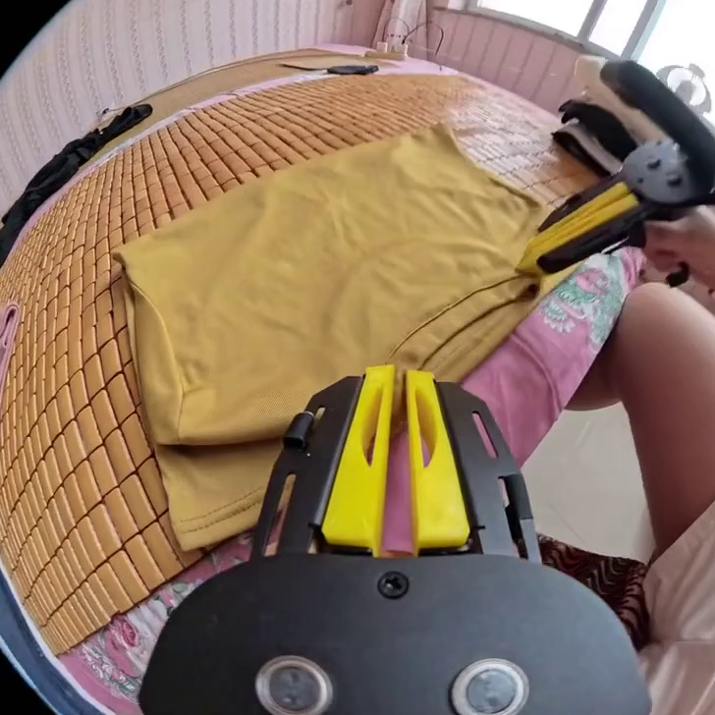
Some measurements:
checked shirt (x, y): Not in frame.
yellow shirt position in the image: (322, 259)
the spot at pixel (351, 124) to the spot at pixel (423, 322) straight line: 0.419 m.
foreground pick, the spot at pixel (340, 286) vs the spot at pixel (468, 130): The spot at pixel (340, 286).
